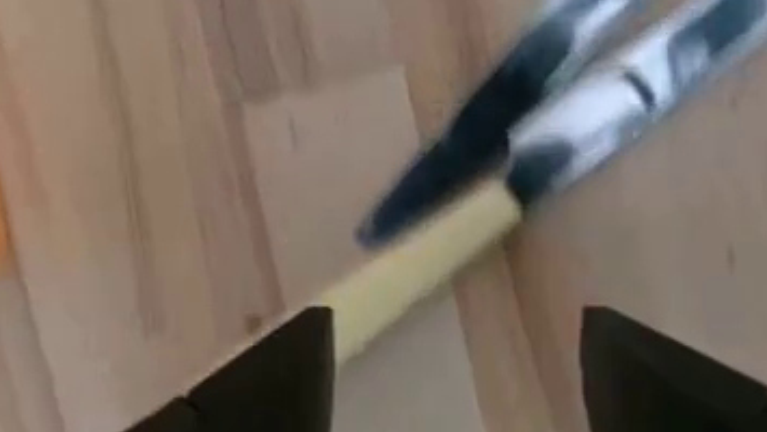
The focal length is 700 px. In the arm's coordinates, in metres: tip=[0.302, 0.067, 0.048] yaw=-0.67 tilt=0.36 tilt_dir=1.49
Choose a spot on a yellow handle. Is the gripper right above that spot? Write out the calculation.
Yellow handle: at (413, 268)
Going straight down, the gripper lands at: (491, 289)
Gap right in the image ≈ -0.019 m
Gap up in the image ≈ 0.005 m
Image right, in the arm's axes = (cos(yaw), sin(yaw)) = (cos(-0.67), sin(-0.67)) = (0.784, -0.621)
Image up, in the arm's axes = (-sin(yaw), cos(yaw)) = (0.621, 0.784)
Move = gap right × image right + gap up × image up = -0.019 × (0.784, -0.621) + 0.005 × (0.621, 0.784) = (-0.012, 0.016) m
Goal = tip + move = (0.302, 0.067) + (-0.012, 0.016) = (0.290, 0.083) m
Length of the move = √((-0.012)² + 0.016²) = 0.02000 m
Lined up (within 0.02 m)? 0.02000 ≥ 0.02, so no
